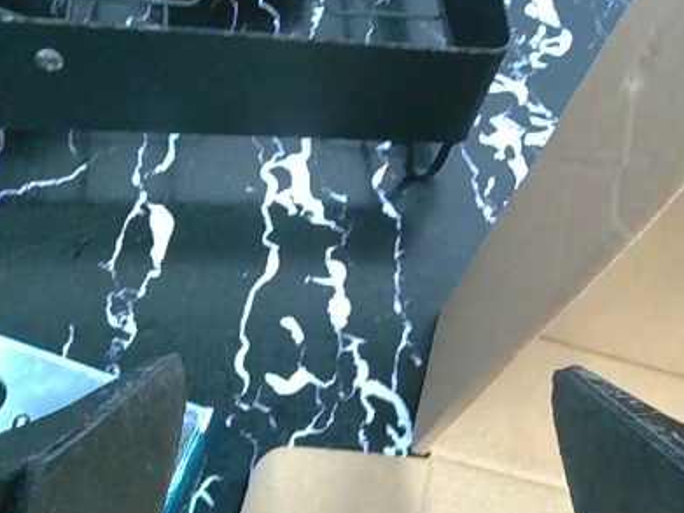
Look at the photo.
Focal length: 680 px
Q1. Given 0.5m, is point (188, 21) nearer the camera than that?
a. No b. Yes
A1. b

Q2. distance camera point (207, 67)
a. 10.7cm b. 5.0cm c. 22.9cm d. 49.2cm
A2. c

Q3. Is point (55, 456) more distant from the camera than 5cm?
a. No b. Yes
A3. b

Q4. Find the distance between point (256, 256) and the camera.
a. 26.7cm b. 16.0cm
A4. a

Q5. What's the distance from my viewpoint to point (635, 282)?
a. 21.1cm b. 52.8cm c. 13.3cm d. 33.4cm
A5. a

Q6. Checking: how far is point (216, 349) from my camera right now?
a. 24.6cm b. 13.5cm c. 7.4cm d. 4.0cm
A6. a

